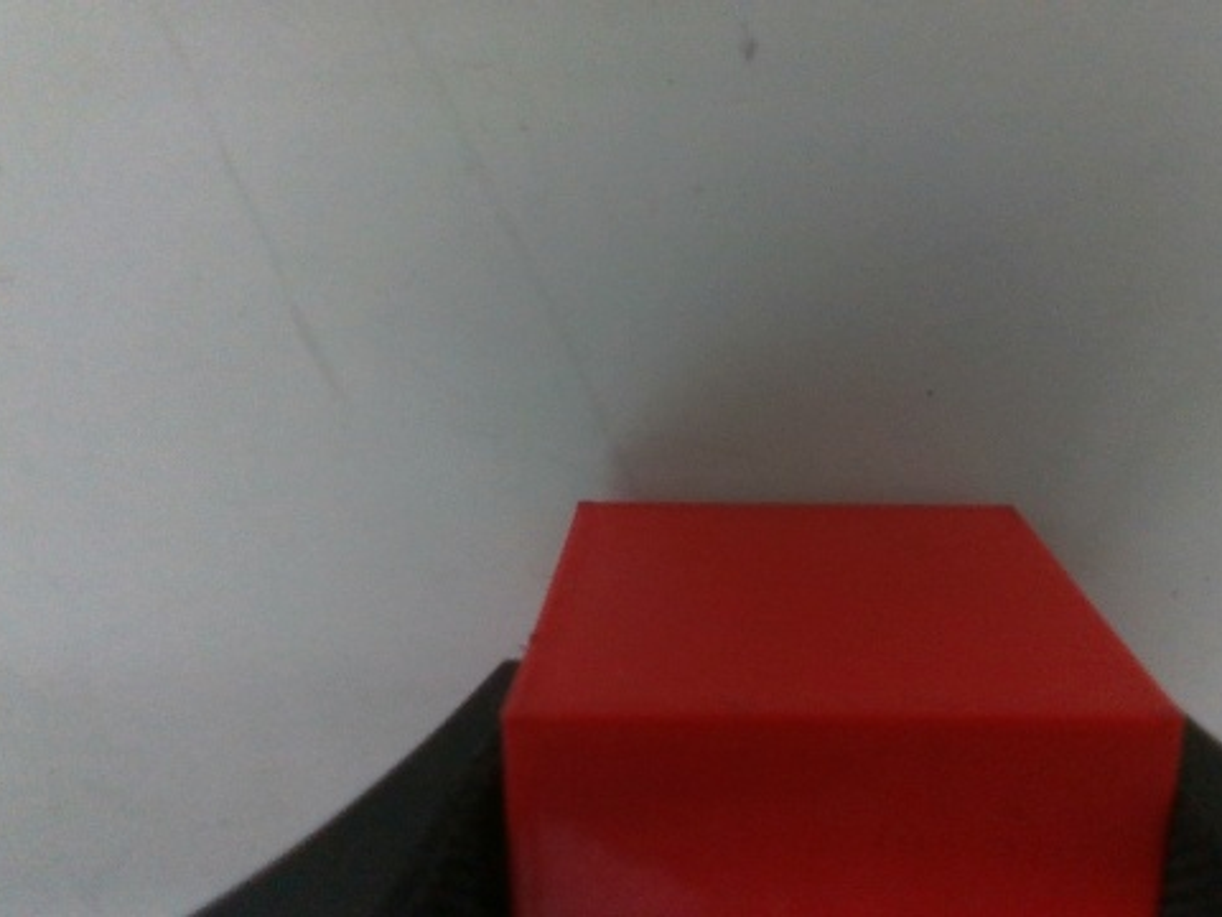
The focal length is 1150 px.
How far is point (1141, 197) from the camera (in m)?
0.13
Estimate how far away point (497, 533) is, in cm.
13.4
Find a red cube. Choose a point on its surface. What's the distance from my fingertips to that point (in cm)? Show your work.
Where the fingertips would meet: at (795, 774), depth: about 11.9 cm
Red cube: at (838, 722), depth: about 8.5 cm
Forward = object depth - fingertip depth = 8.5 - 11.9 = -3.4 cm
Right of the fingertips: about 0.1 cm
Down from the fingertips: about -1.3 cm
Distance = sqrt(forward^2 + right^2 + down^2) = sqrt((-3.4)^2 + 0.1^2 + (-1.3)^2) = 3.6 cm
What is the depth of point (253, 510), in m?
0.13
